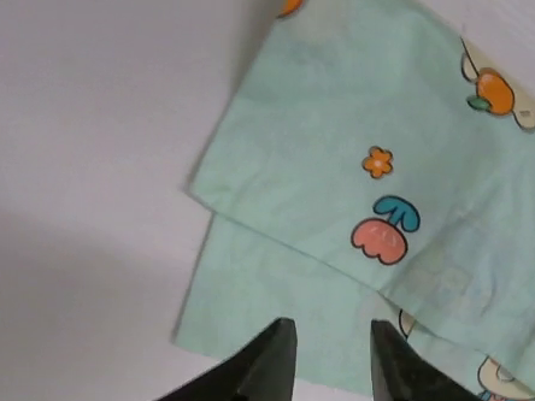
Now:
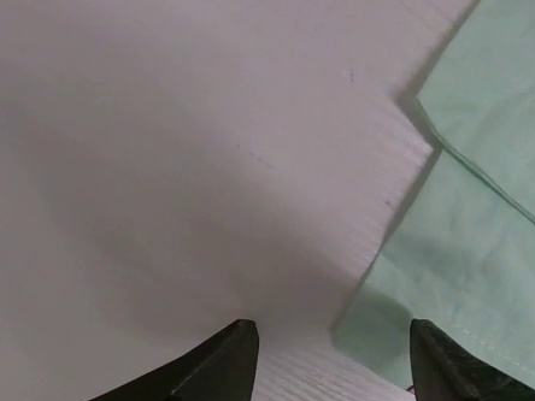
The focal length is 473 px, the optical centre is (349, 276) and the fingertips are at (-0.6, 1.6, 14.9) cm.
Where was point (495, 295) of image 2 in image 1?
[271, 292]
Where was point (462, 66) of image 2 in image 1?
[215, 166]
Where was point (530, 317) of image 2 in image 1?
[296, 300]
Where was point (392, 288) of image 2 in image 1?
[205, 300]
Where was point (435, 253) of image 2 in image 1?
[226, 275]
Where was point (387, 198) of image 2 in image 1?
[189, 247]
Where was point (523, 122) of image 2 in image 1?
[260, 190]
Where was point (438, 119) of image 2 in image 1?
[207, 198]
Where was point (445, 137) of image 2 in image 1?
[214, 207]
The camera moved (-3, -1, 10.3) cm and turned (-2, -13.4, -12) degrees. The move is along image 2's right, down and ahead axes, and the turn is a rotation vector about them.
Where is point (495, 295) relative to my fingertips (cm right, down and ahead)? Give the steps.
Same point in image 1: (271, 292)
Lens distortion: small
With the camera's turn undone = (271, 292) rotated by (2, 13.4, 12) degrees = (382, 271)
Shift in x = 382 - 495 = -113 px
Pixels from centre = 382 - 349 = 33 px
Depth = (focal length * move right - pixels from centre * move ahead) / shift = (473 * (-3) - 33 * 10.3) / (-113) = (-1419 - 339.9) / (-113) = -1758.9 / (-113) = 15.6 cm
Right of the camera = (x - centre x) * depth / focal length = (495 - 349) * 15.6 / 473 = 4.8 cm
Down from the camera = (y - centre y) * depth / focal length = (295 - 276) * 15.6 / 473 = 0.6 cm
From the fingertips = (right, down, depth) - fingertips = (4.8, 0.6, 15.6) - (-0.6, 1.6, 14.9) = (5.4, -1.0, 0.7) cm
Between the fingers? no
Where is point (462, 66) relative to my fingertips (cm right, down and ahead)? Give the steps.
Same point in image 1: (215, 166)
Lens distortion: small
With the camera's turn undone = (215, 166) rotated by (2, 13.4, 12) degrees = (354, 139)
Shift in x = 354 - 462 = -108 px
Pixels from centre = 354 - 349 = 5 px
Depth = (focal length * move right - pixels from centre * move ahead) / shift = (473 * (-3) - 5 * 10.3) / (-108) = (-1419 - 51.5) / (-108) = -1470.5 / (-108) = 13.6 cm
Right of the camera = (x - centre x) * depth / focal length = (462 - 349) * 13.6 / 473 = 3.2 cm
Down from the camera = (y - centre y) * depth / focal length = (66 - 276) * 13.6 / 473 = -6.0 cm
From the fingertips = (right, down, depth) - fingertips = (3.2, -6.0, 13.6) - (-0.6, 1.6, 14.9) = (3.8, -7.6, -1.3) cm
Between the fingers? no
